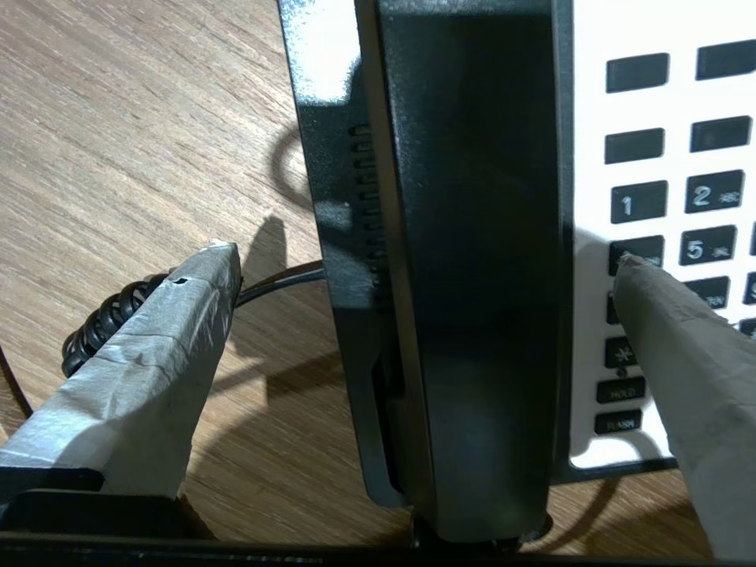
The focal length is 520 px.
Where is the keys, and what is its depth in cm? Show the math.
Position in the image: (717, 196)
Endpoints: (686, 195), (741, 188)
Apparent size = √((741 - 686)² + (195 - 188)²) = 55 px
Actual size ≈ 1.5 cm
Depth = focal length · actual size / apparent size = 520 · 1.5 / 55 = 14.2 cm
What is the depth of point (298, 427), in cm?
21.2
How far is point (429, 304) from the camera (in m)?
0.12
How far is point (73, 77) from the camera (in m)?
0.17
